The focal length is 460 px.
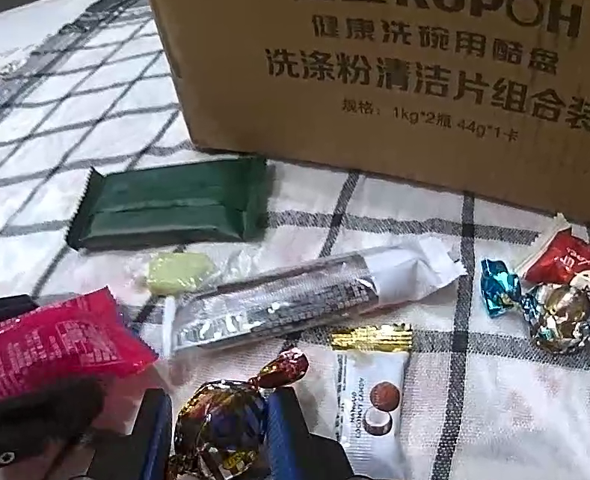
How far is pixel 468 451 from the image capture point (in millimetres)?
124

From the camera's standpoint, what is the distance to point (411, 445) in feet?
0.419

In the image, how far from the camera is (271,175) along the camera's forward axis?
0.217 meters

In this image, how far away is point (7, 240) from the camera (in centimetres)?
21.0

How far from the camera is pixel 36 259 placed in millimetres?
198

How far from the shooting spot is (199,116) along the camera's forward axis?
0.216 metres

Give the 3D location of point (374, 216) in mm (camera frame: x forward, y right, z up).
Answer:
(195, 34, 10)

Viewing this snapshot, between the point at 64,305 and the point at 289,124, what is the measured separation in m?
0.122

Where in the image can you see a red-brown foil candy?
(220, 428)

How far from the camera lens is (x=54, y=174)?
24.6 centimetres

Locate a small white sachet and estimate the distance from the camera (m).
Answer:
[373,406], 0.128 m

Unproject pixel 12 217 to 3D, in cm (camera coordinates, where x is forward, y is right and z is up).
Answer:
(22.4, -15.7, 1.5)

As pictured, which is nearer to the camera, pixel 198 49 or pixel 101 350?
pixel 101 350

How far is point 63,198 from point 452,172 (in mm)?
198

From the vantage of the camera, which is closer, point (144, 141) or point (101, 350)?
point (101, 350)

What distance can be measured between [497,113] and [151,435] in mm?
158

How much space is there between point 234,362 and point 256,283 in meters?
0.028

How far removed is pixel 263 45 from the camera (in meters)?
0.175

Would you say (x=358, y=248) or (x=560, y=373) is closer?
(x=560, y=373)
